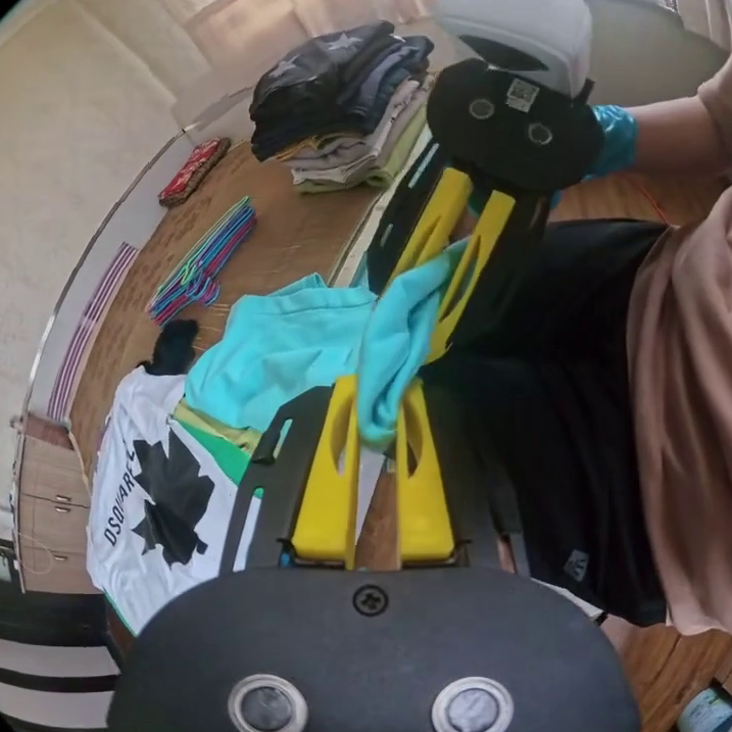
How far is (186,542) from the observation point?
1.184ft

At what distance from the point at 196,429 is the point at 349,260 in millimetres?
409

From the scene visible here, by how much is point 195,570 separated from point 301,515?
464mm

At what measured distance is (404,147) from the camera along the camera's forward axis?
0.601 meters

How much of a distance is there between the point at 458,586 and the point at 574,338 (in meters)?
0.277

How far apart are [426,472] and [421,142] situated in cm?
83.7

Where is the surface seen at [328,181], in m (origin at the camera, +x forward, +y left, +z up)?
(0.634, 0.099, 0.458)

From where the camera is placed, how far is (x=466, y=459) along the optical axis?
7.9cm

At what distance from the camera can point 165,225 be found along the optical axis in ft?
4.845

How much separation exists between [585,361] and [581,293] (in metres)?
0.066

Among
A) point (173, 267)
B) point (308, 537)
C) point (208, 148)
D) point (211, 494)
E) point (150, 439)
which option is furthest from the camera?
point (208, 148)

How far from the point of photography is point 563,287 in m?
0.239

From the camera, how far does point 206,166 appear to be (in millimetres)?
1482

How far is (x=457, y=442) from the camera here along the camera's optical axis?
8.5 cm

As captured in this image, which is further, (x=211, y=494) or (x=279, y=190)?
(x=279, y=190)

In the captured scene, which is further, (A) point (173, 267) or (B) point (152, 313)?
(A) point (173, 267)

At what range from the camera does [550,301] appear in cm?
25.0

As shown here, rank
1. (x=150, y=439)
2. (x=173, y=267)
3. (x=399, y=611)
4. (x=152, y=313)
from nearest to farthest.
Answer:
(x=399, y=611), (x=150, y=439), (x=152, y=313), (x=173, y=267)

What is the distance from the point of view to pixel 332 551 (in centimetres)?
5.9

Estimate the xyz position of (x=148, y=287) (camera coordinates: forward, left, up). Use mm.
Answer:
(1102, 1012, 368)

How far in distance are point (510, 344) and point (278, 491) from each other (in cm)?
28.8

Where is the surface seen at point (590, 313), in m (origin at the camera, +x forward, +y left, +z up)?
(0.218, -0.210, 0.051)

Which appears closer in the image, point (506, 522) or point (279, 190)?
point (506, 522)
